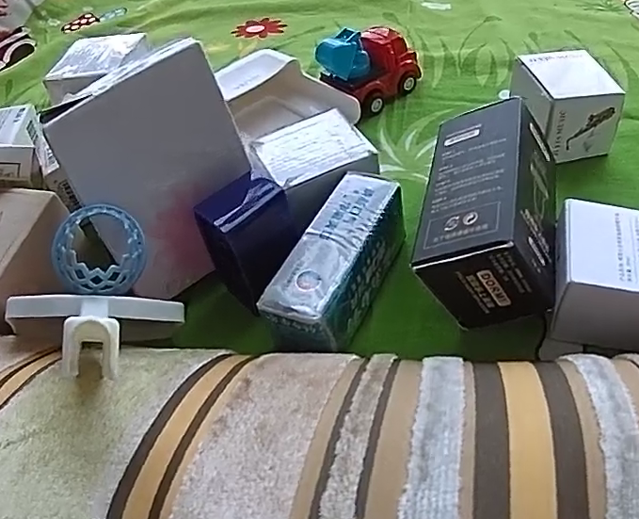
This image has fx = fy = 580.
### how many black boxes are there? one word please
one

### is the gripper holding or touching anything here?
no gripper can be seen, so it doesn't look like it's holding anything.

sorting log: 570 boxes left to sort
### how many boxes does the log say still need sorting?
570 boxes

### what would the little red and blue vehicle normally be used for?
playing with, as a toy

### Please identify which of point column 416, row 441 and the green cartoon cloth @ column 466, row 8 is nearest the camera.
point column 416, row 441

### What's the camera's distance to point column 546, row 299?
19.0 centimetres

